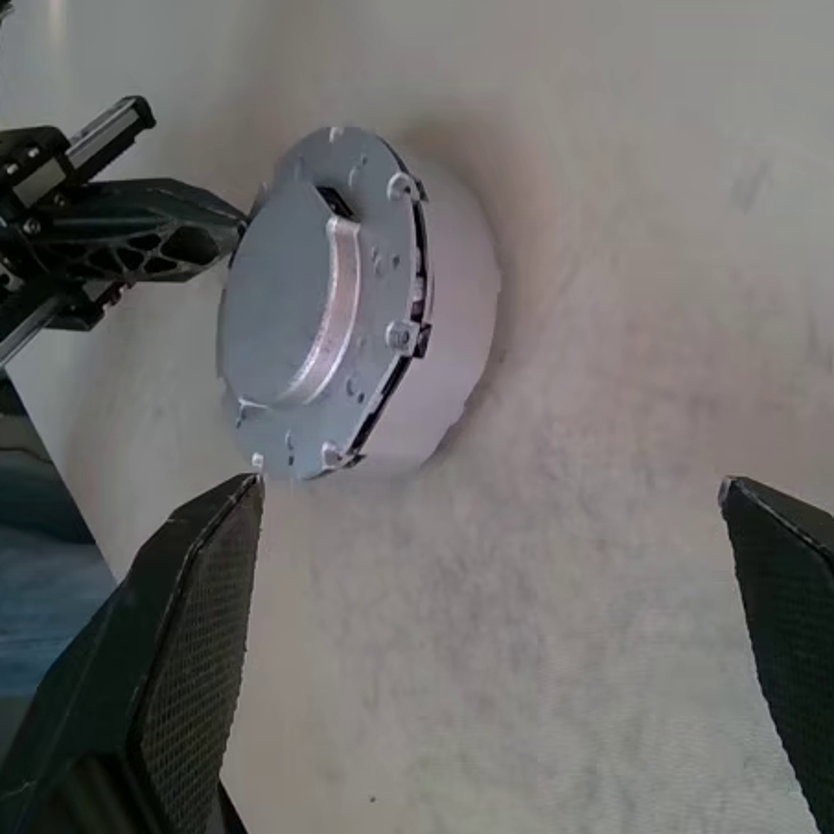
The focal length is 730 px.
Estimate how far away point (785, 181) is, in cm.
13.2
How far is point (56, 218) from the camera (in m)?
0.214
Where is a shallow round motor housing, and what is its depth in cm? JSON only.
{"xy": [365, 282], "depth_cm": 17.3}
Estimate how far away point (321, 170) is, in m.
0.190
